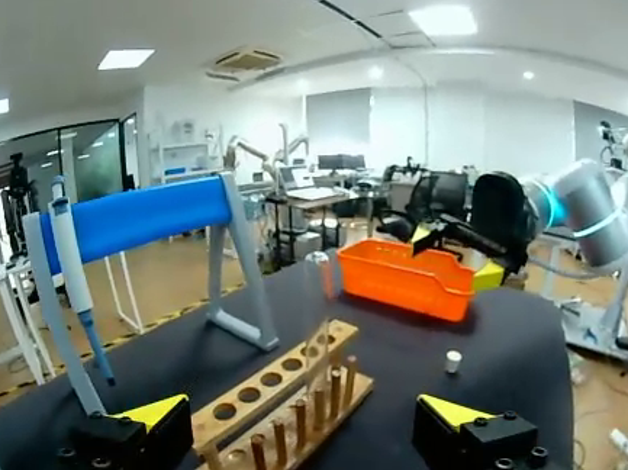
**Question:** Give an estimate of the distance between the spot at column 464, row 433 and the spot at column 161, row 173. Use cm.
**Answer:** I get 481.8 centimetres.

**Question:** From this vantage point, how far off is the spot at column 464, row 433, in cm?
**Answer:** The depth is 6.7 centimetres.

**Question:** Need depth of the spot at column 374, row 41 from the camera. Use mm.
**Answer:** The camera is 3298 millimetres from the spot at column 374, row 41.

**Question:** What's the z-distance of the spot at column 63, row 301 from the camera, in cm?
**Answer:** I'd say 231.5 centimetres.

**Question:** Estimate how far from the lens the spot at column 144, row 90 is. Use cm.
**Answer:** Approximately 394.9 centimetres.

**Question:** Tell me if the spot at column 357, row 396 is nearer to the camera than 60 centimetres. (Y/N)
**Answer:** Y

